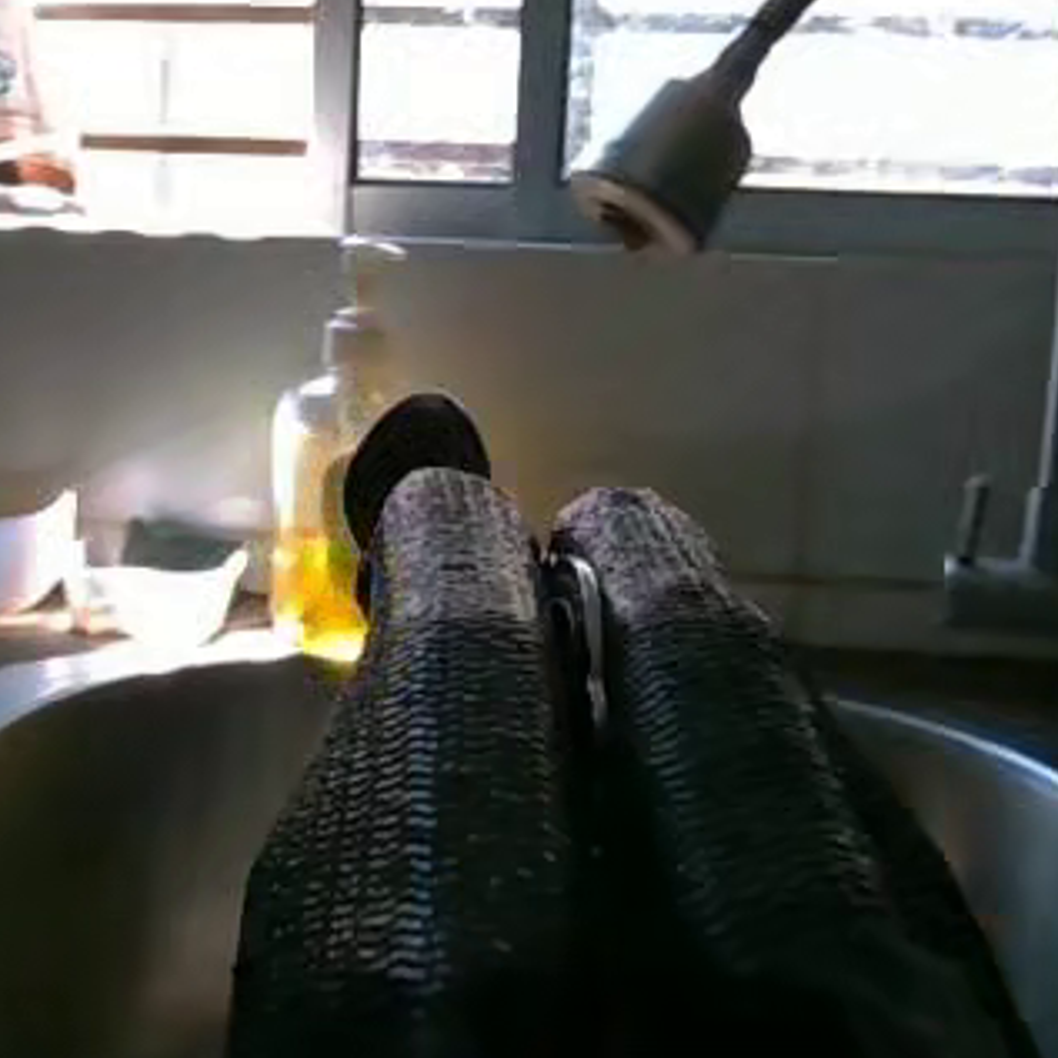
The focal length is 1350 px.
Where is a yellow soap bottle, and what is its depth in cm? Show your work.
Pixel: (318, 425)
Edge pixels: (302, 650), (356, 239)
Apparent span = √((356 − 302)² + (650 − 239)²) = 415 px
Real span ≈ 19.7 cm
Depth = focal length × real span ÷ apparent span = 1350 × 19.7 ÷ 415 = 64.1 cm
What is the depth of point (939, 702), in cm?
60.4
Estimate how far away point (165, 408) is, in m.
0.72
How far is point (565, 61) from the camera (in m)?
0.73
